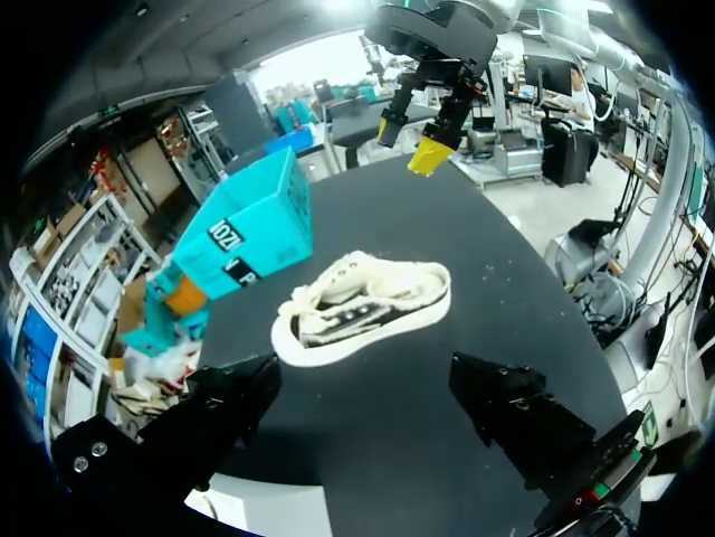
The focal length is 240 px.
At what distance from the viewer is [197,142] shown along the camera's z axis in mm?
2389

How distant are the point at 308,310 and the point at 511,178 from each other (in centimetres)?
207.0

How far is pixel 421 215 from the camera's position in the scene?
1.549ft

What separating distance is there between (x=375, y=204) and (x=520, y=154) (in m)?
1.744

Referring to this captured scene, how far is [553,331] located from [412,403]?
0.214 m

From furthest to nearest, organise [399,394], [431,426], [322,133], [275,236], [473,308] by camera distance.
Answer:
[322,133] > [275,236] > [473,308] > [399,394] > [431,426]

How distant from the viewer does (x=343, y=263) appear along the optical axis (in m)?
0.305

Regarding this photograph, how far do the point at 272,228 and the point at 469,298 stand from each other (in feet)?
1.168

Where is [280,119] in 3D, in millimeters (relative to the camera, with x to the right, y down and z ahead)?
(-660, -1233, 1491)

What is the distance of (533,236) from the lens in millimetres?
1230

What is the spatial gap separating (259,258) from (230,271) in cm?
7.6

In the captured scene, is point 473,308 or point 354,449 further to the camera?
point 473,308

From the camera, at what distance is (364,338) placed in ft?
1.022

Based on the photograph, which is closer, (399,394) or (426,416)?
(426,416)

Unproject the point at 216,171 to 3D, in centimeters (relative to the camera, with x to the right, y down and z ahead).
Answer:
(-219.6, -153.0, 275.6)

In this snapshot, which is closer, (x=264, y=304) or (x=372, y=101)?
(x=264, y=304)

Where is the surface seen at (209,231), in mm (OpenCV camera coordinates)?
(-293, -83, 373)

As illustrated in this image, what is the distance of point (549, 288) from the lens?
281 millimetres

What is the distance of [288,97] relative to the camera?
3881 mm

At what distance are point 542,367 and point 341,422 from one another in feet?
0.863

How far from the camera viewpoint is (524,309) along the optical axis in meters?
0.276

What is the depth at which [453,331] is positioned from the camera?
0.962 feet

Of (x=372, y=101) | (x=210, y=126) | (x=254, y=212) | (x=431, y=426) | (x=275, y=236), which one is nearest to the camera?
(x=431, y=426)
